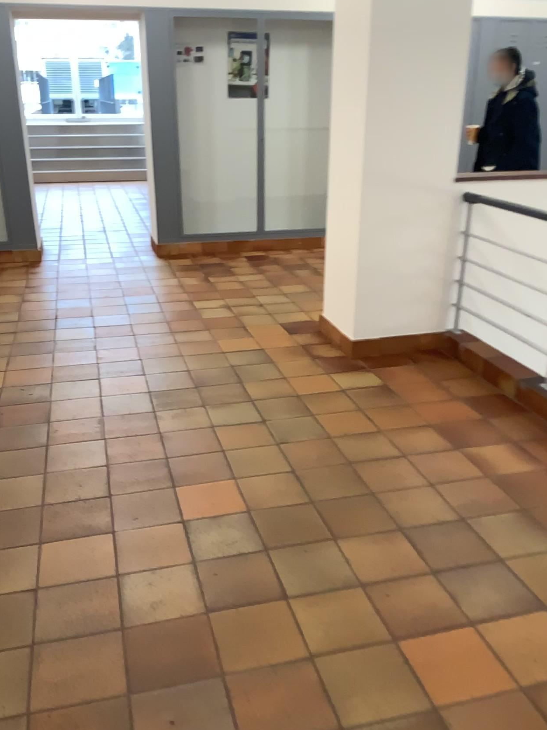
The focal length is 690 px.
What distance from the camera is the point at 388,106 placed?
146 inches

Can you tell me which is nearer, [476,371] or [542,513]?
[542,513]

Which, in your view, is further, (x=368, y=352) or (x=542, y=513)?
(x=368, y=352)

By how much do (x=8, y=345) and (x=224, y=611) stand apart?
2.81m

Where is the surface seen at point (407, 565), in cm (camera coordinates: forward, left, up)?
(234, -45, -67)

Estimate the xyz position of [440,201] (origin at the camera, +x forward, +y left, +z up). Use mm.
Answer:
(4001, -957, 936)

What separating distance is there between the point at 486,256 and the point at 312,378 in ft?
4.35

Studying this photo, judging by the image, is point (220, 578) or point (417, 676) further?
point (220, 578)

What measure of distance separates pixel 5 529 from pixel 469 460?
1.91 metres

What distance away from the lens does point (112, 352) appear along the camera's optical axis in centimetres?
421

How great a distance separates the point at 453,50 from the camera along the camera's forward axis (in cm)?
371

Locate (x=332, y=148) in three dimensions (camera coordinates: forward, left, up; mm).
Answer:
(4147, -351, 1285)

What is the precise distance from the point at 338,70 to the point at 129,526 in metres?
2.83

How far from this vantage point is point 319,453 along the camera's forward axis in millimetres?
3063

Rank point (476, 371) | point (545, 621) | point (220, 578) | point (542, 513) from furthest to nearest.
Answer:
point (476, 371) > point (542, 513) > point (220, 578) > point (545, 621)

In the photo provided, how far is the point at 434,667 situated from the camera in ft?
6.30

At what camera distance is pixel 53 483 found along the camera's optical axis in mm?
2799

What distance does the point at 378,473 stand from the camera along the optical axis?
9.54 ft

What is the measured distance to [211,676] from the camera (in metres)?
1.88

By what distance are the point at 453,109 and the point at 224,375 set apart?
1926mm

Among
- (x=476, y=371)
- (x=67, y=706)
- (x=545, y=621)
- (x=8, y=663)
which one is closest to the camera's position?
(x=67, y=706)

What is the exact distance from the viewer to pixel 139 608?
213 cm

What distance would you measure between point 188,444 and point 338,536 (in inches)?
36.5
